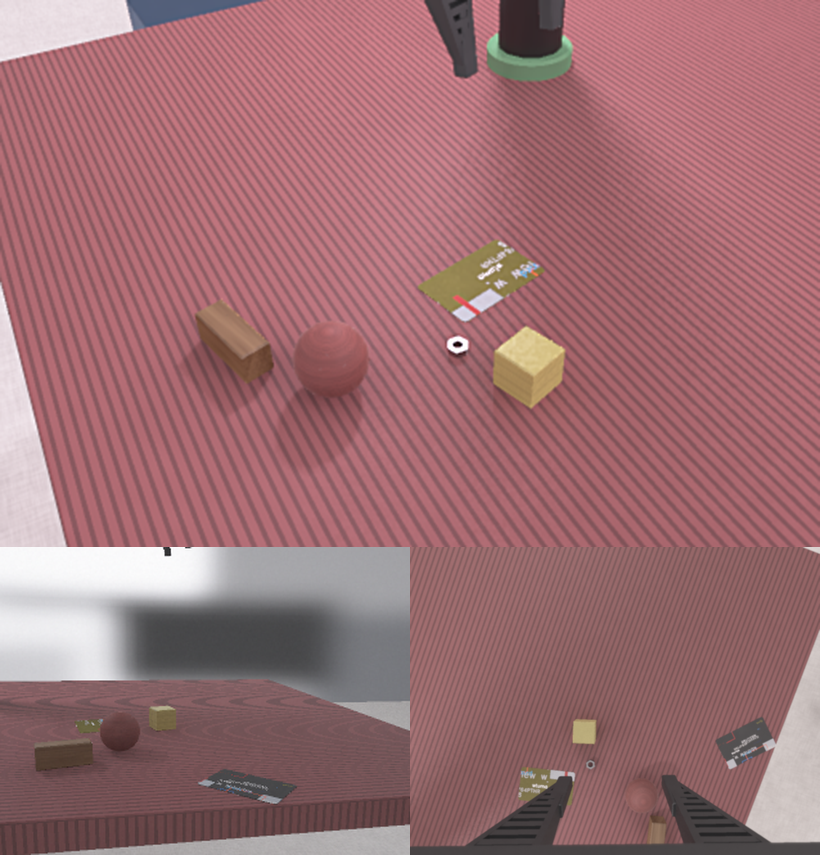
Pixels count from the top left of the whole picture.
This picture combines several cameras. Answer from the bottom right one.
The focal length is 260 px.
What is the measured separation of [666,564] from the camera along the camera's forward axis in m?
0.415

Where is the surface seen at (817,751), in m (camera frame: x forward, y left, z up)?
(1.248, -0.965, -0.240)

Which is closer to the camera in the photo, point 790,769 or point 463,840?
point 463,840

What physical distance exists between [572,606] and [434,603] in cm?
21.4

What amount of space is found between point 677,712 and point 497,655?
0.300 meters

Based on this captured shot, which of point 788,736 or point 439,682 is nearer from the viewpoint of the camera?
point 439,682

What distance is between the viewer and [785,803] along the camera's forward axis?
1.253m

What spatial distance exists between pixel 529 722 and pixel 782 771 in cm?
128.4

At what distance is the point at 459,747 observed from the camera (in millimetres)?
418

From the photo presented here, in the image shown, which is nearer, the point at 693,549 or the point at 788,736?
the point at 693,549

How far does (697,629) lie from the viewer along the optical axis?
41.9 centimetres

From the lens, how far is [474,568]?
40.9 centimetres

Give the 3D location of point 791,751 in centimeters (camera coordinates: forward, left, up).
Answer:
(124.5, -83.9, -23.9)

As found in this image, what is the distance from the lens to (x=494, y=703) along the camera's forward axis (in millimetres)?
417

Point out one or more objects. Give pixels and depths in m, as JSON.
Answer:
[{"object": "card", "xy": [540, 782], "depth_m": 0.422}, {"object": "block", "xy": [584, 731], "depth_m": 0.389}, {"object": "nut", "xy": [590, 767], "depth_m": 0.419}]

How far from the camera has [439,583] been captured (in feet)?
1.342

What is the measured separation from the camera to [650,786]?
38.8 centimetres

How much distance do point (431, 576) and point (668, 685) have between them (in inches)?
16.10
